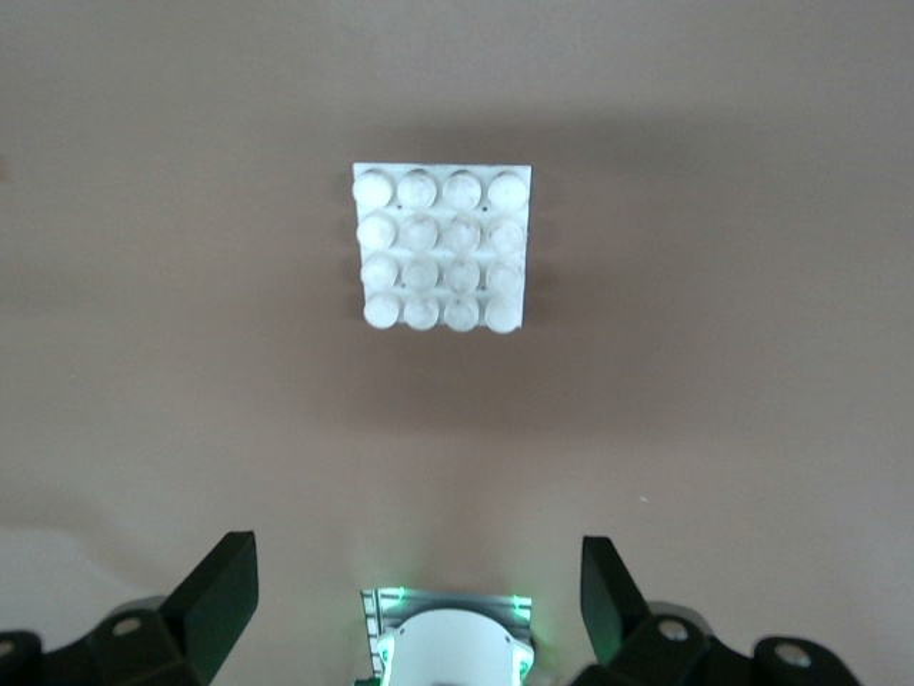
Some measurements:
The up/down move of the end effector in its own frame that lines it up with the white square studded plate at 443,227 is 11.6 centimeters up.
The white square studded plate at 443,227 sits 40.3 centimeters from the camera.
